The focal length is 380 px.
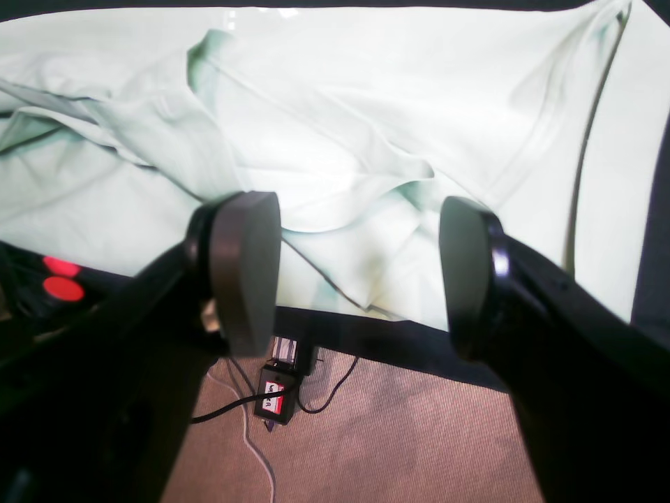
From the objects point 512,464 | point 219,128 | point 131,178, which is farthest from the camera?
point 512,464

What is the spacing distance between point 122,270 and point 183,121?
0.122 m

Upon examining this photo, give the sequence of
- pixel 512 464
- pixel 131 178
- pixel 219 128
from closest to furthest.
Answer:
pixel 219 128 → pixel 131 178 → pixel 512 464

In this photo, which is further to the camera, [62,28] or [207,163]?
[62,28]

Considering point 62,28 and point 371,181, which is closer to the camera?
point 371,181

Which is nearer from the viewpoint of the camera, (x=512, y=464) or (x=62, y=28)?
(x=62, y=28)

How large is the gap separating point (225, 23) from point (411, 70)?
4.71 inches

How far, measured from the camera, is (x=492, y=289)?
77 mm

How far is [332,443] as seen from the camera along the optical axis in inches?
40.13

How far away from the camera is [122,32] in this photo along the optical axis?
0.840 ft

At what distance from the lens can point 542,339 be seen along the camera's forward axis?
0.069 metres

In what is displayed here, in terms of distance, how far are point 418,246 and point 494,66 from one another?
0.106 meters

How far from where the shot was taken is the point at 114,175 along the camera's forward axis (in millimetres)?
253

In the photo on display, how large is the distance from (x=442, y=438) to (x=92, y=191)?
0.974m

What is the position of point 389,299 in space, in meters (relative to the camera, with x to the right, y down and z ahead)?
(0.031, 0.027, 0.214)

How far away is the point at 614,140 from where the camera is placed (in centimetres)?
19.9

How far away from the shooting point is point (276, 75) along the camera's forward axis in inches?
8.11

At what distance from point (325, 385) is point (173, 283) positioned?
0.996 meters

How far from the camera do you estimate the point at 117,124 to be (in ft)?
0.648

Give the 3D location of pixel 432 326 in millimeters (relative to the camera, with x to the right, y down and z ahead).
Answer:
(56, 43, 217)

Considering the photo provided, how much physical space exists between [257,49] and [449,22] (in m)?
0.108

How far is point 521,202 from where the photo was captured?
212 millimetres

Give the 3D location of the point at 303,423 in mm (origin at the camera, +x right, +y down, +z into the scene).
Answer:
(-83, 460, 1031)
